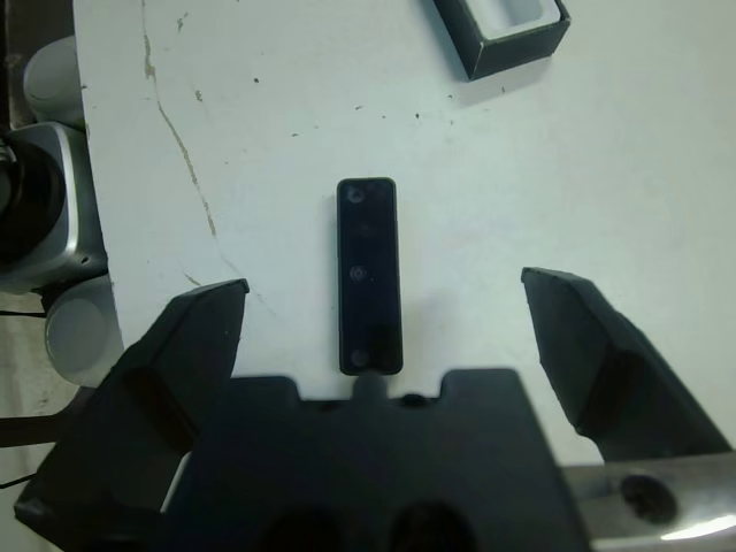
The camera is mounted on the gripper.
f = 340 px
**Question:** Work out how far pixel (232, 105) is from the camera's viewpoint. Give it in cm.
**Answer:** 18.2 cm

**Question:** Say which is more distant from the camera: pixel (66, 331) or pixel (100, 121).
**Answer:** Pixel (66, 331)

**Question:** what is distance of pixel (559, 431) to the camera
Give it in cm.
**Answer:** 15.7 cm

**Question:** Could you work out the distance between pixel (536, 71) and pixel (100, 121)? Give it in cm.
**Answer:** 23.7 cm

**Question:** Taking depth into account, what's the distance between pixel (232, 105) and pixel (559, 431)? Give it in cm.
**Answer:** 23.2 cm

